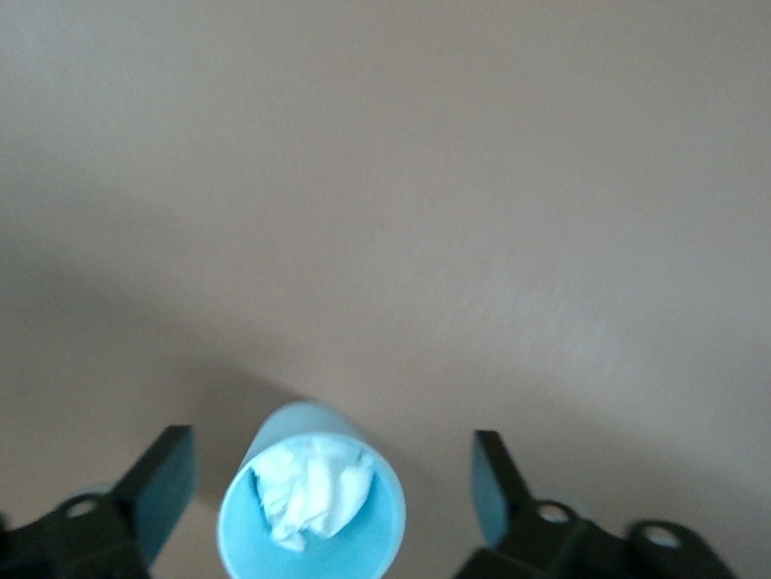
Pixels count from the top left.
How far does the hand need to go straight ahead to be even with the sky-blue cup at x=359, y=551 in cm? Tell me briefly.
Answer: Approximately 7.2 centimeters.
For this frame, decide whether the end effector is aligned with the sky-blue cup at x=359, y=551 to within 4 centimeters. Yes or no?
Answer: no
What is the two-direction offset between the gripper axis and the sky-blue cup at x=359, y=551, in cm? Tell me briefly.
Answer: Move the gripper 0.7 centimeters right and 8.0 centimeters down.
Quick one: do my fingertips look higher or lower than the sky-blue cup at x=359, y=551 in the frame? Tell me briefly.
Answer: In the frame, the fingertips appear higher than the sky-blue cup at x=359, y=551.
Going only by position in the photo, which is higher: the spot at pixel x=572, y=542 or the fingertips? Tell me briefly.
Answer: The fingertips are higher in the photo.
